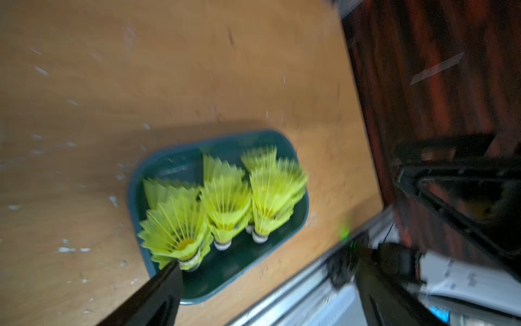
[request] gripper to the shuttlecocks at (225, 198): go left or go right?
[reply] left
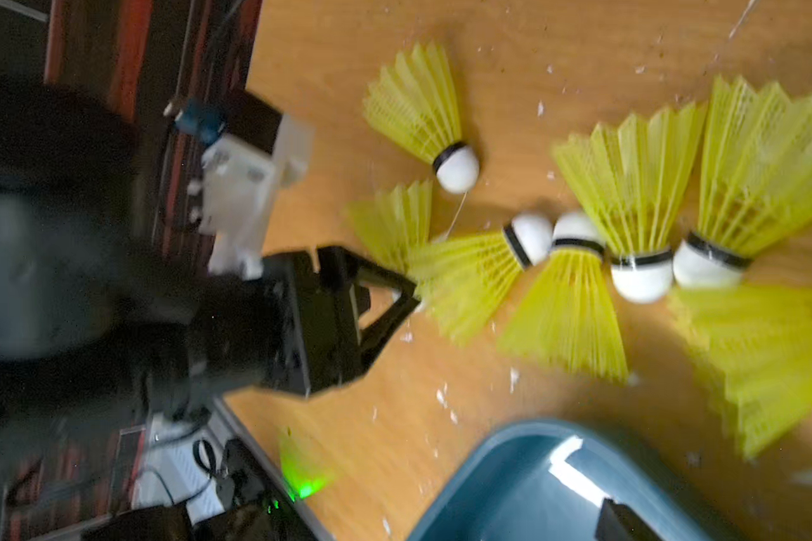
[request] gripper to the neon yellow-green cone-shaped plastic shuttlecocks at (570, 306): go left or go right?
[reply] right
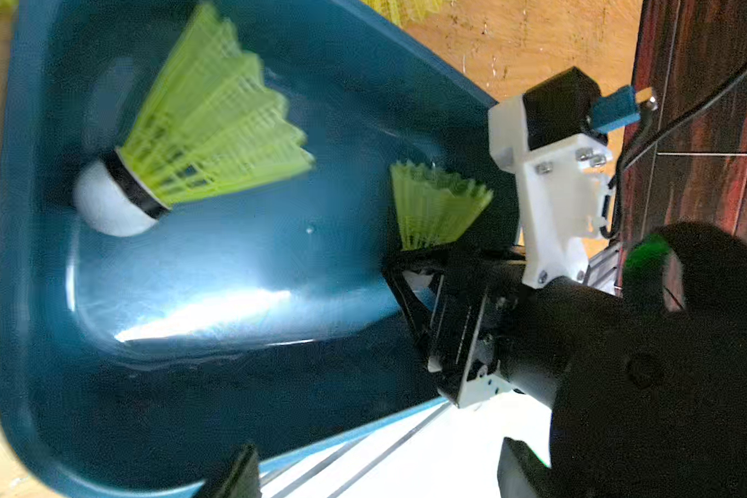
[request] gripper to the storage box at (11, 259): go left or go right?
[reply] left
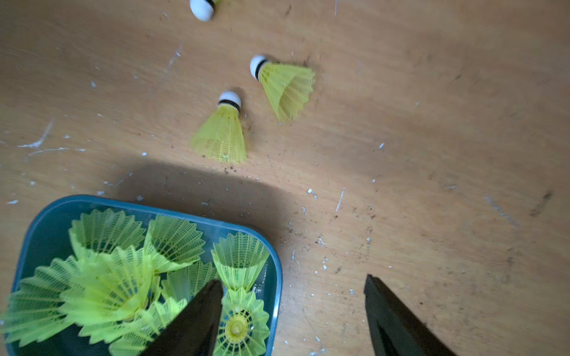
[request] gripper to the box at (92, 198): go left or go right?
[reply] left
